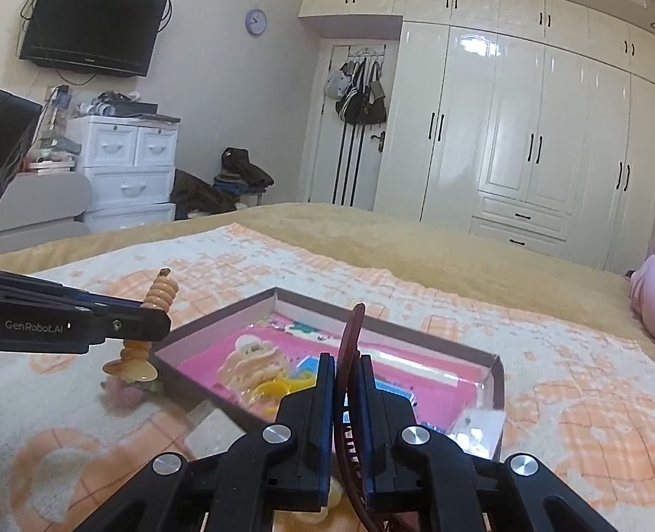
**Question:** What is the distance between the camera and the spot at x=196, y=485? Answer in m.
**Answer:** 0.062 m.

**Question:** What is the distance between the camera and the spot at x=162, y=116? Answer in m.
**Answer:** 1.502 m.

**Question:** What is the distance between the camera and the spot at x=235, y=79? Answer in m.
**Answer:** 2.340 m.

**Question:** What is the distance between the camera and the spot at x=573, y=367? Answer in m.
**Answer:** 0.405 m.

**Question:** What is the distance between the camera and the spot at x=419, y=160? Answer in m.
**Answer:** 2.640 m.

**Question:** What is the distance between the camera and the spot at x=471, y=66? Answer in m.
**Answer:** 2.302 m.

